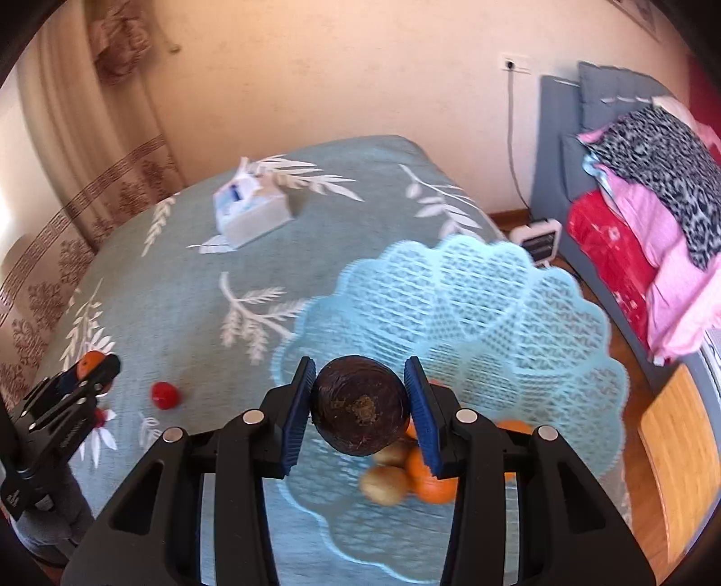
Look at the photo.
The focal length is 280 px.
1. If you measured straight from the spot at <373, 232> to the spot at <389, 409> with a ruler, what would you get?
23.6 cm.
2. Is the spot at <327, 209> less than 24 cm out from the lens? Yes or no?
No.
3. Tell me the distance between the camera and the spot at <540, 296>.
16.5 cm.
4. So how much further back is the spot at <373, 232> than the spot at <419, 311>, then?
9.8 cm.
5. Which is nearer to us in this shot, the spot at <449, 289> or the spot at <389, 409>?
The spot at <389, 409>.
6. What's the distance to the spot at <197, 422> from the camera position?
19.5 cm.
